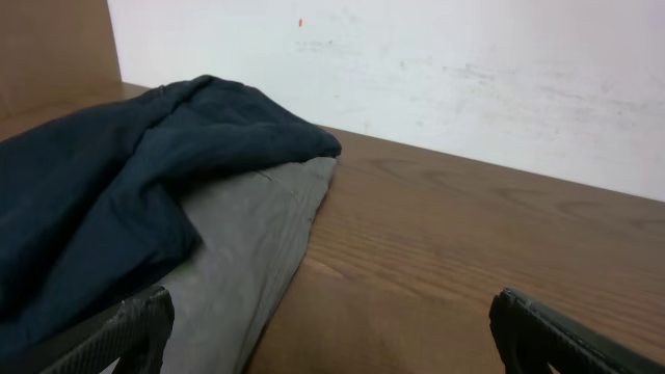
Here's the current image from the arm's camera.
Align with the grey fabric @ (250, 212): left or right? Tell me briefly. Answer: For the grey fabric @ (250, 212), it's left.
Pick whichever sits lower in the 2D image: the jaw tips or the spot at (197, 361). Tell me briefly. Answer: The spot at (197, 361) is lower in the 2D image.
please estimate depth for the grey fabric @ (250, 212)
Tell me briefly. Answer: About 30.3 centimetres.
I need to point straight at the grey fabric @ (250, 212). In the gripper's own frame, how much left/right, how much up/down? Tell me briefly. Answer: Shift 7.5 centimetres left and 8.2 centimetres down.
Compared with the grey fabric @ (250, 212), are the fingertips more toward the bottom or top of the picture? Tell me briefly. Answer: The fingertips are nearer the bottom of the picture than the grey fabric @ (250, 212).
